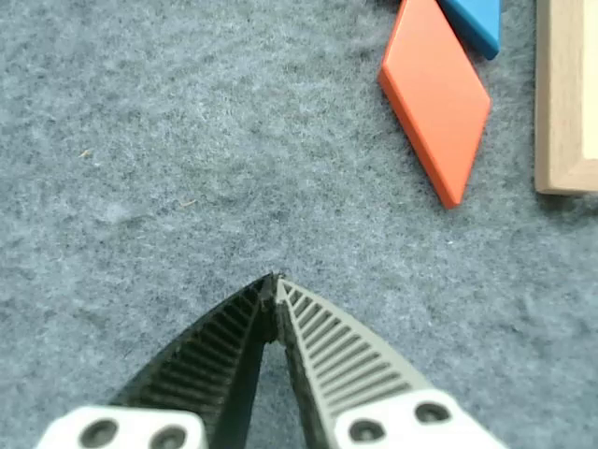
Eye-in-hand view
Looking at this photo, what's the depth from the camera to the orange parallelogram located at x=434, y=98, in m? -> 0.127 meters.
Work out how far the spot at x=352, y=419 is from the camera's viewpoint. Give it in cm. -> 7.2 centimeters.
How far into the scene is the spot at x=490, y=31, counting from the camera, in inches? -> 5.0 inches.
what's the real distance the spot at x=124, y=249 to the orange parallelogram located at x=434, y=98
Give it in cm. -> 10.9 centimeters.
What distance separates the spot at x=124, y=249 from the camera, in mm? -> 139 millimeters.
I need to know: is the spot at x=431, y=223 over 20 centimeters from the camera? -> Nope.
